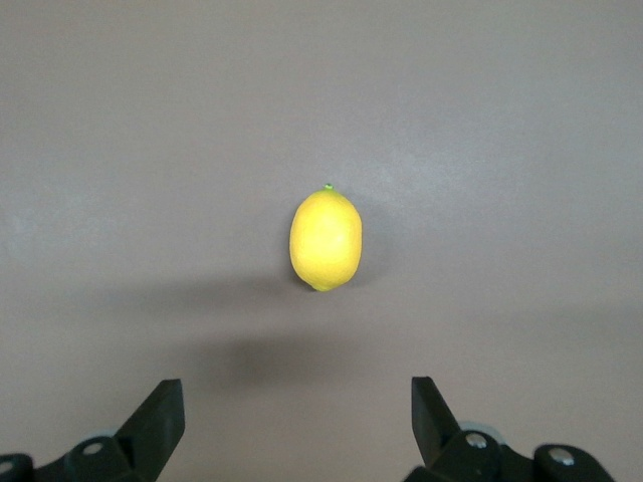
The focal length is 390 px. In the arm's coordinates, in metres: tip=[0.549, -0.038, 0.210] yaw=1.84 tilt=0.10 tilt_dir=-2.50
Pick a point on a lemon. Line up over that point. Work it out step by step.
Lemon: pixel (327, 223)
Going straight down, the gripper lands at: (318, 299)
Error right in the picture ≈ 0.010 m
Error up in the picture ≈ 0.072 m
Picture right, in the arm's axes = (cos(yaw), sin(yaw)) = (cos(1.84), sin(1.84)) = (-0.266, 0.964)
Picture up, in the arm's axes = (-sin(yaw), cos(yaw)) = (-0.964, -0.266)
Move = error right · picture right + error up · picture up = 0.010 · (-0.266, 0.964) + 0.072 · (-0.964, -0.266) = (-0.072, -0.010) m
Target = tip + move = (0.549, -0.038) + (-0.072, -0.010) = (0.477, -0.048) m
Length of the move = √((-0.072)² + (-0.010)²) = 0.073 m
Lined up already (within 0.02 m)? 0.073 ≥ 0.02, so no
